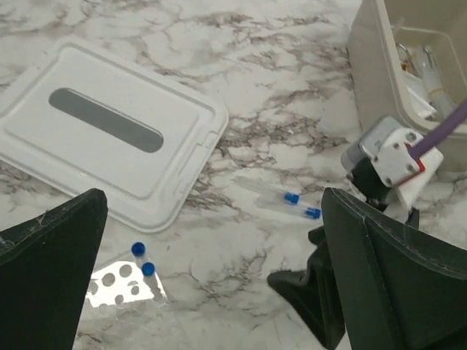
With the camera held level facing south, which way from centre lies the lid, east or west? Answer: east
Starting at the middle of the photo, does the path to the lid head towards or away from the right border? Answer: away from
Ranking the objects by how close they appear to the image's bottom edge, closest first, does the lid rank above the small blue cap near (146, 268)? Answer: no
